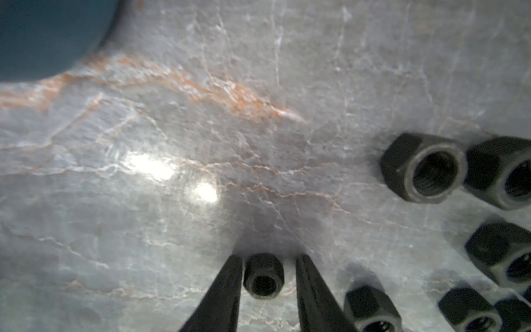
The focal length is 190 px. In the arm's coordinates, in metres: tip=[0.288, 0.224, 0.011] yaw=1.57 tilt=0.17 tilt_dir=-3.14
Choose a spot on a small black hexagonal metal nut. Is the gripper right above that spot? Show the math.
Small black hexagonal metal nut: pixel (264, 269)
Going straight down, the gripper lands at: (267, 268)
Offset right in the image ≈ -0.001 m
Offset up in the image ≈ 0.007 m
Image right, in the arm's axes = (cos(yaw), sin(yaw)) = (cos(1.57), sin(1.57)) = (0.001, 1.000)
Image up, in the arm's axes = (-sin(yaw), cos(yaw)) = (-1.000, 0.001)
Move = offset right · image right + offset up · image up = -0.001 · (0.001, 1.000) + 0.007 · (-1.000, 0.001) = (-0.007, -0.001) m
New position = tip + move = (0.288, 0.224) + (-0.007, -0.001) = (0.281, 0.223) m
Length of the move = √((-0.007)² + (-0.001)²) = 0.007 m
Lined up (within 0.02 m)? 0.007 < 0.02, so yes
